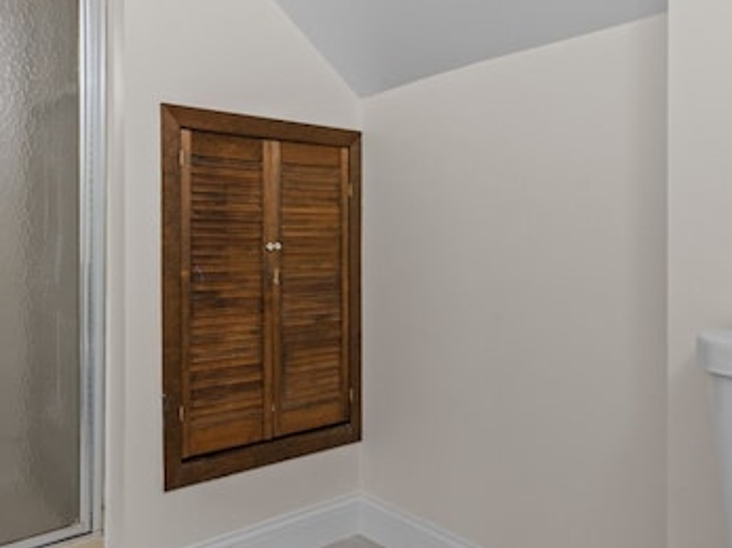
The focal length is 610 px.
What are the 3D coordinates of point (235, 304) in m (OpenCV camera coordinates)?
(-0.40, 0.09, 1.79)

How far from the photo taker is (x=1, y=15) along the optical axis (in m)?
1.44

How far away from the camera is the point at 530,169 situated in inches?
66.3

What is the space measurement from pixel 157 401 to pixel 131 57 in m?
0.93

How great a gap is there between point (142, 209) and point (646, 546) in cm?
147

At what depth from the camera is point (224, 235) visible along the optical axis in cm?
175

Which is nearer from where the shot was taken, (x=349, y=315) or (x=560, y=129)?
(x=560, y=129)

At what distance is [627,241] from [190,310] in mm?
1123

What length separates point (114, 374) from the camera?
1.61m

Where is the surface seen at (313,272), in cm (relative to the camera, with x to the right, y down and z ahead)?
(-18, 0, 199)

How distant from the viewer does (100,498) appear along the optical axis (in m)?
1.62

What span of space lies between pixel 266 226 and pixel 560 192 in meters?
0.82

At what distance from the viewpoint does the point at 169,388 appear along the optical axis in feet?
5.39

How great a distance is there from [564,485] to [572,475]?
39mm

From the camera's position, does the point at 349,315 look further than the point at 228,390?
Yes

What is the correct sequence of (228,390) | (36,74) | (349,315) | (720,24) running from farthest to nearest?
(349,315) → (228,390) → (36,74) → (720,24)

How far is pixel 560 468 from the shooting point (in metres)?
1.65

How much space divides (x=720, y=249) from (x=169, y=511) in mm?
1467

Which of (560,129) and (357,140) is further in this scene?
(357,140)

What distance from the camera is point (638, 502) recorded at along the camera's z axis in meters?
1.51

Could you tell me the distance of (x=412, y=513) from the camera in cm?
200

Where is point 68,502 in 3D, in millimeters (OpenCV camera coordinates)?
(-820, 630, 1591)

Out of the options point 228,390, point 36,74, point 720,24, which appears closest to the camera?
point 720,24
